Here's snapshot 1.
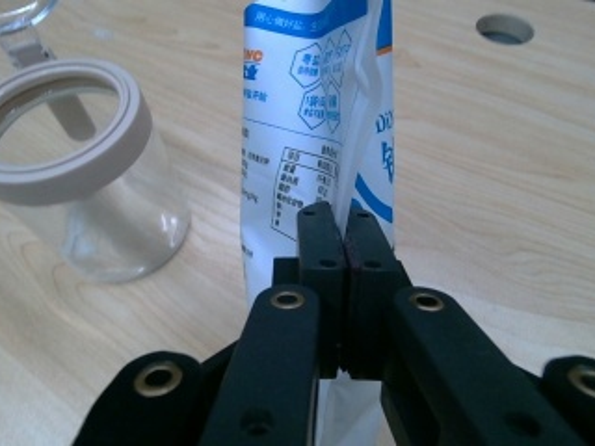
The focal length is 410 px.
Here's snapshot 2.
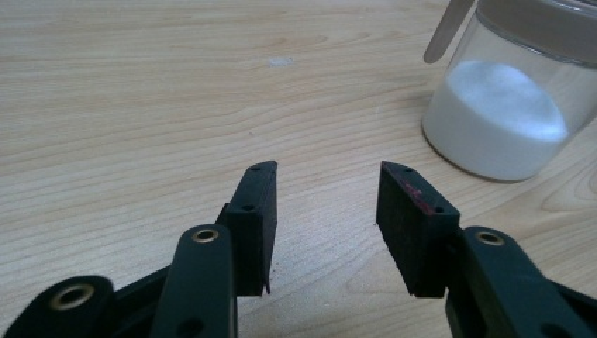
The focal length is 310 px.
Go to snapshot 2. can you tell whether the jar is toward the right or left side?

Right.

